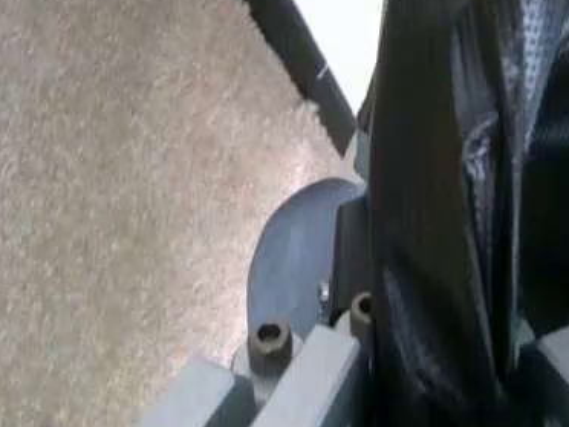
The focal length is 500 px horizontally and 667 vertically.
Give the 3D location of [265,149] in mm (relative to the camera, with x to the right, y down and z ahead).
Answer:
(-19, -53, 547)

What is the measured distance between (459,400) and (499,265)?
0.061ft

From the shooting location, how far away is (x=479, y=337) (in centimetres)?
7.7

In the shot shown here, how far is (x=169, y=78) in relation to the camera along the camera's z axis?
43.9cm

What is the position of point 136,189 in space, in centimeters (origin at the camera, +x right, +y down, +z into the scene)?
(-11.7, -1.5, 42.3)

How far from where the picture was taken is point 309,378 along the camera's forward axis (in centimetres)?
8.2

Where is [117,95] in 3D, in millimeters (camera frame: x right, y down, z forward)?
(-127, -68, 403)

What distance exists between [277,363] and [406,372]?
0.026 metres

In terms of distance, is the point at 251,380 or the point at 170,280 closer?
the point at 251,380

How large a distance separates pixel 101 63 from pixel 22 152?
0.247ft

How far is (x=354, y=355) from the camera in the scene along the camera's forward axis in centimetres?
8.7

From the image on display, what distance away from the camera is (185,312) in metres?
0.475

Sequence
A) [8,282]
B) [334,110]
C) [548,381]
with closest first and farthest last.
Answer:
[548,381] < [8,282] < [334,110]

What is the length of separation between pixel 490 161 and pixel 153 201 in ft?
1.276

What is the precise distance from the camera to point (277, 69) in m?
0.550

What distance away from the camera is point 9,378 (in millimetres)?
355

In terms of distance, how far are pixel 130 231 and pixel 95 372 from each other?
84mm

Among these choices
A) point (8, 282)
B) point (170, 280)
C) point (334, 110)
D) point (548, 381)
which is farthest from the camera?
point (334, 110)

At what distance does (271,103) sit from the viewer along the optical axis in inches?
21.50

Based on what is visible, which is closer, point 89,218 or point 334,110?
point 89,218

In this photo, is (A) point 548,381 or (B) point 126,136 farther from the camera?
(B) point 126,136

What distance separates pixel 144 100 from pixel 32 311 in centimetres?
14.3

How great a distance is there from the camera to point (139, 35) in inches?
16.29
